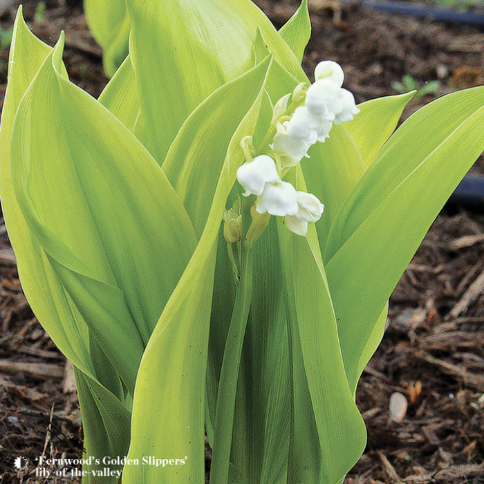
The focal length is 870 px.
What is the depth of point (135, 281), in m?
0.304
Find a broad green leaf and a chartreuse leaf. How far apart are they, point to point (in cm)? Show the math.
Broad green leaf: pixel (185, 332), depth ~ 27.3 cm
Chartreuse leaf: pixel (99, 213), depth ~ 29.5 cm
Difference across the image ~ 4.9 cm
Depth difference = 29.5 - 27.3 = 2.2 cm
Straight-line distance = sqrt(difference across the image**2 + depth difference**2) = sqrt(4.9**2 + 2.2**2) = 5.4 cm
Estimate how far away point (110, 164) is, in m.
0.279
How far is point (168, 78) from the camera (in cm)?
30.5
